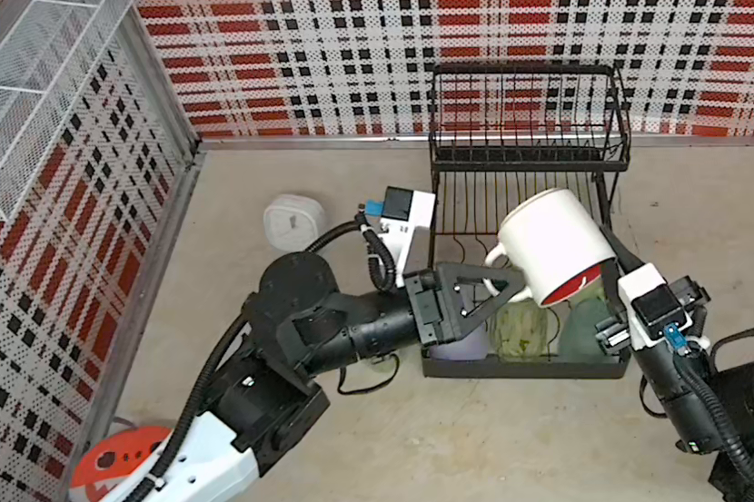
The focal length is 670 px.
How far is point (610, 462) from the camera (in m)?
0.864
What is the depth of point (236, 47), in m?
1.129
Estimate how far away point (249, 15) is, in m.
1.077
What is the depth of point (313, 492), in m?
0.849
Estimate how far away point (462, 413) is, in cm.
90.7
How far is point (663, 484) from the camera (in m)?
0.858
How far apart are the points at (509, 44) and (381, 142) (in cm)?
32.8
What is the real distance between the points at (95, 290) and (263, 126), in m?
0.423
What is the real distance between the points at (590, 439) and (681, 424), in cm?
35.1
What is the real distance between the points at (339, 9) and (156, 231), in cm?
50.3
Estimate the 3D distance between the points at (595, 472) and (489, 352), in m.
0.207
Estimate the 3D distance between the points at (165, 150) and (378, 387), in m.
0.822
